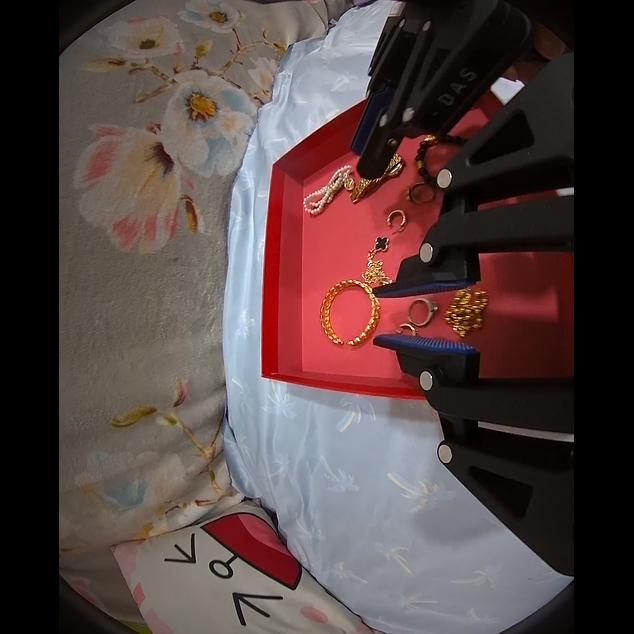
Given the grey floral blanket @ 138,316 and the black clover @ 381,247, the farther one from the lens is the grey floral blanket.
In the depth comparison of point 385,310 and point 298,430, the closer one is point 385,310.
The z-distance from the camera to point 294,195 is 264 millimeters.
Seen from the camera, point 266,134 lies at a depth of 299 millimeters.
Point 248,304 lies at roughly 311 millimeters from the camera.
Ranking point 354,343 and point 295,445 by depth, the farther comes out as point 295,445.
